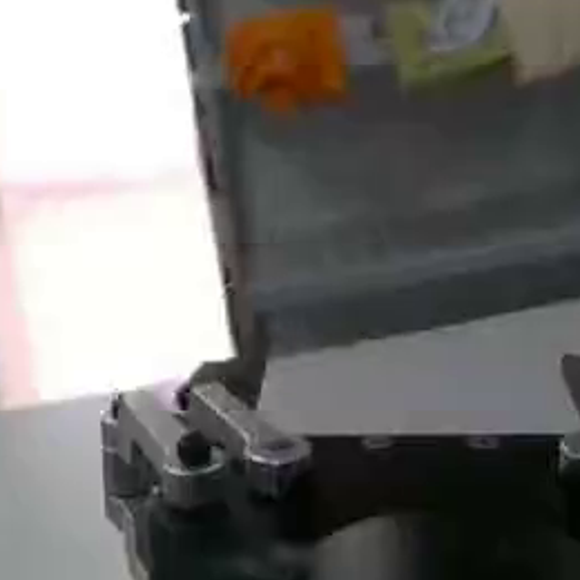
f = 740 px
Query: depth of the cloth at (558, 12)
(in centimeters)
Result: 121
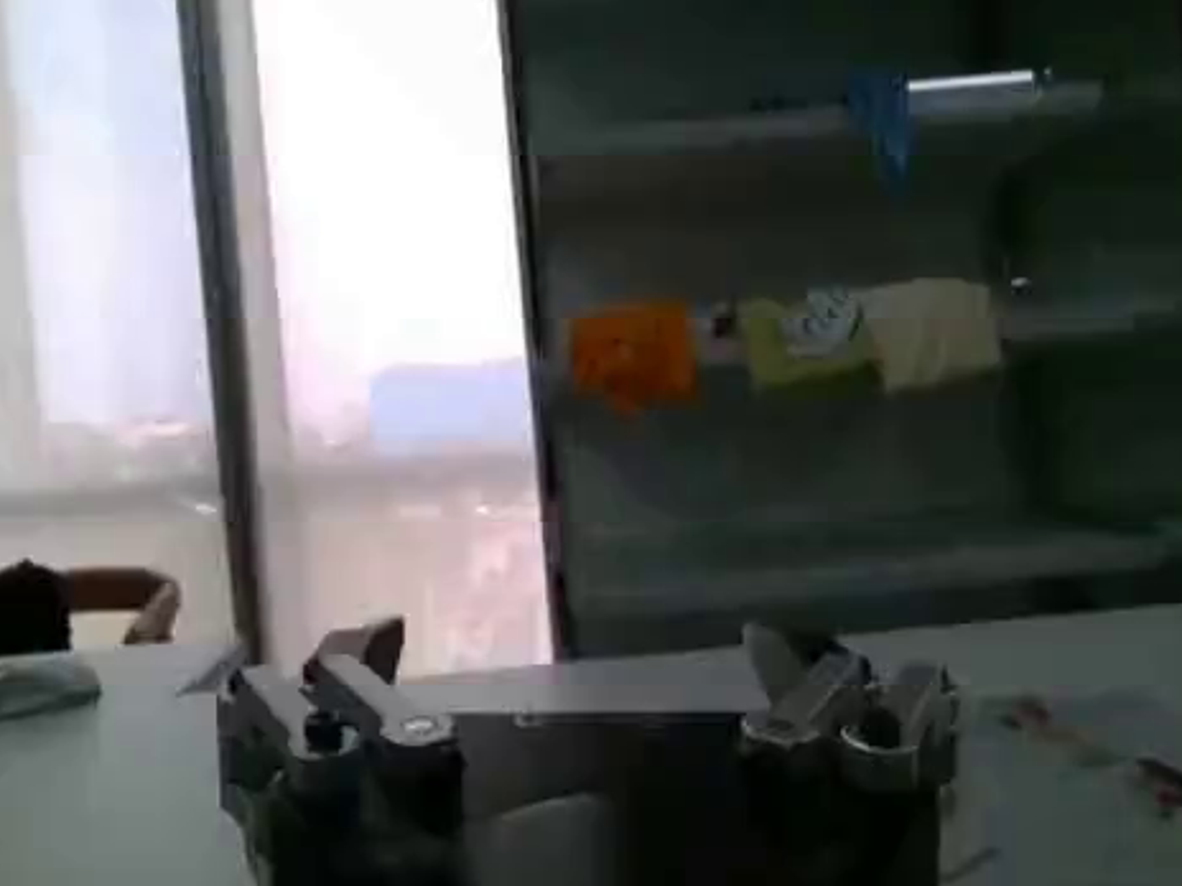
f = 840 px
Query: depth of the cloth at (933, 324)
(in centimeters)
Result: 125
